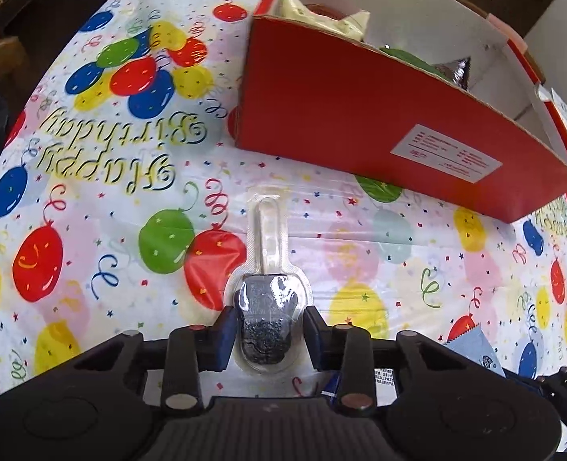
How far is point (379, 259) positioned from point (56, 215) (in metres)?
0.229

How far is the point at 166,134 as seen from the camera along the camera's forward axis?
201mm

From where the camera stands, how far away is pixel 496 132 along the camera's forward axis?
141mm

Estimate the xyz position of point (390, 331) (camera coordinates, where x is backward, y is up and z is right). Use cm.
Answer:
(-18.3, -6.6, 7.2)

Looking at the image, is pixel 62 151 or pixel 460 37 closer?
pixel 62 151

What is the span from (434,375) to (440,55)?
37.7 centimetres

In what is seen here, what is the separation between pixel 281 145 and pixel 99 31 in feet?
0.897

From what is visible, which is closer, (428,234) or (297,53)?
(297,53)

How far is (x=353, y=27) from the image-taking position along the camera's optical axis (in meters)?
0.185

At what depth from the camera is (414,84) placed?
0.418 ft

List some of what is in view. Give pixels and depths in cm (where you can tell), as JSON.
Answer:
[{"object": "red box", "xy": [373, 131], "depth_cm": 17.1}, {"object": "yellow bag", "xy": [321, 20], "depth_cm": 18.8}, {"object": "clear-wrapped dark lollipop", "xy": [269, 315]}]

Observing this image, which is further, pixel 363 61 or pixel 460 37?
pixel 460 37

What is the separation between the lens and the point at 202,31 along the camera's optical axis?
0.841 feet

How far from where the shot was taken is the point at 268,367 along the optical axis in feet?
0.504

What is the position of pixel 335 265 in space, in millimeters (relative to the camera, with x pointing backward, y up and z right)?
(-192, -22, 34)

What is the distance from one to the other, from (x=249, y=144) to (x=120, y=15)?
0.271 meters

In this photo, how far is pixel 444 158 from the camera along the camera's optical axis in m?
0.180

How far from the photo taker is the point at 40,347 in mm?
132
